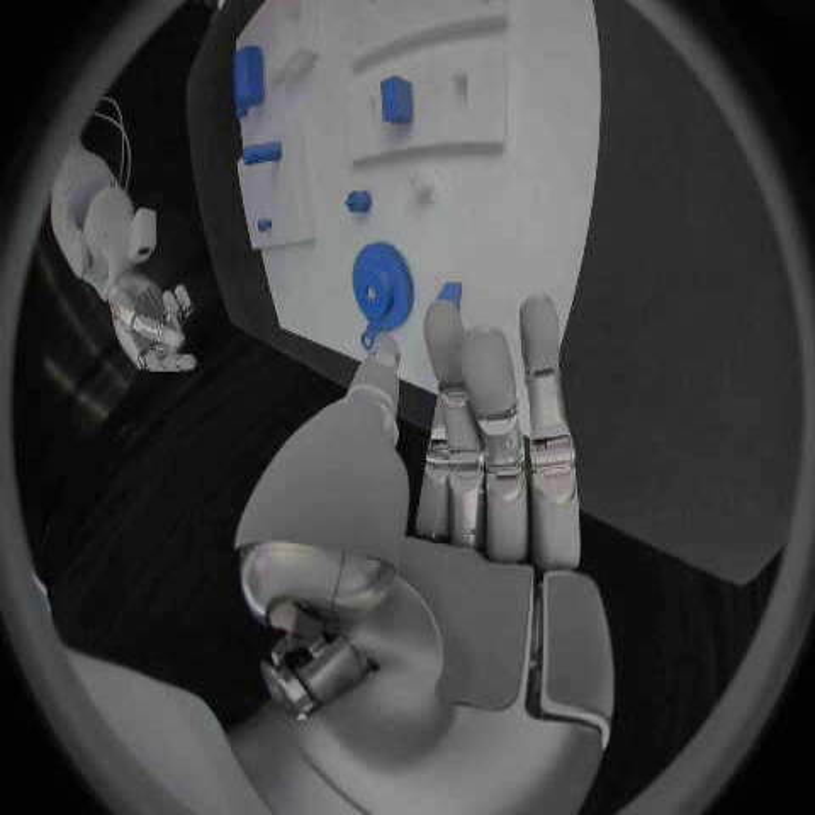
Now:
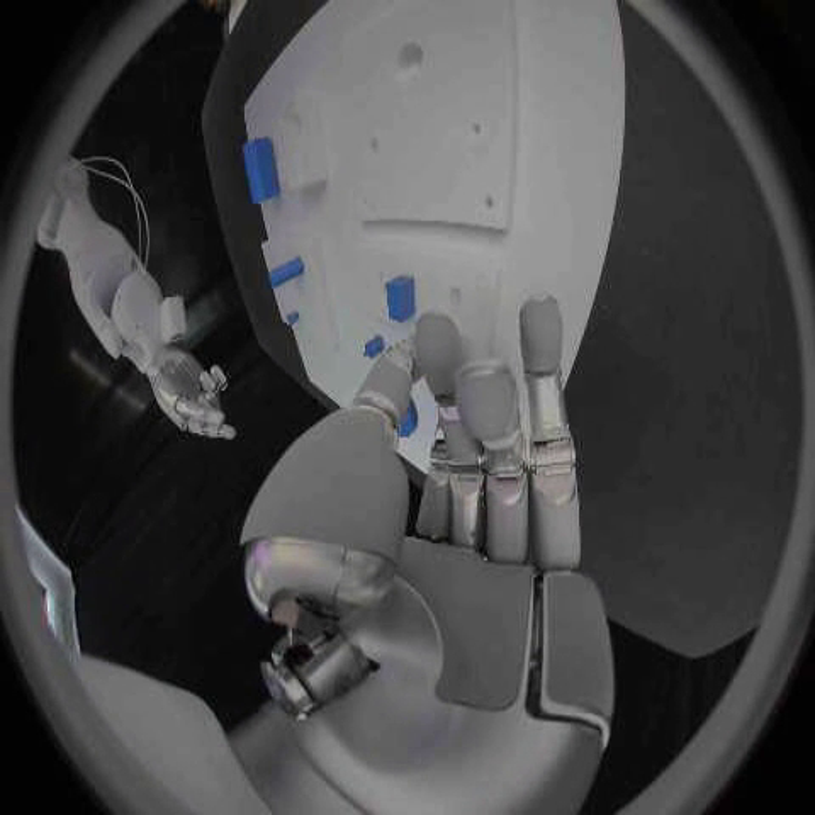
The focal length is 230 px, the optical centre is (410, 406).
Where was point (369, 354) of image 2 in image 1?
[351, 206]
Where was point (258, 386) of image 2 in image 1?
[231, 382]
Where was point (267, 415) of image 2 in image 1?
[239, 408]
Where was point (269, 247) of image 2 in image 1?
[245, 160]
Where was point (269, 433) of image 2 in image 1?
[240, 427]
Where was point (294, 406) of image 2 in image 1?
[268, 398]
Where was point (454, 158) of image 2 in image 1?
out of view
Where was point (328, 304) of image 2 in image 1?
[305, 187]
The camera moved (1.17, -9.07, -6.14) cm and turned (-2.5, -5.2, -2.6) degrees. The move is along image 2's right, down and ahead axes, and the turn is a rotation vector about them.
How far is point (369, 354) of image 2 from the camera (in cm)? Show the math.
In image 1: (351, 206)
Lens distortion: too large to triangulate
Estimated depth ≈ 20.5 cm
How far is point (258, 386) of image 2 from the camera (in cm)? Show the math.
In image 1: (231, 382)
Lens distortion: too large to triangulate
Estimated depth ≈ 107.1 cm
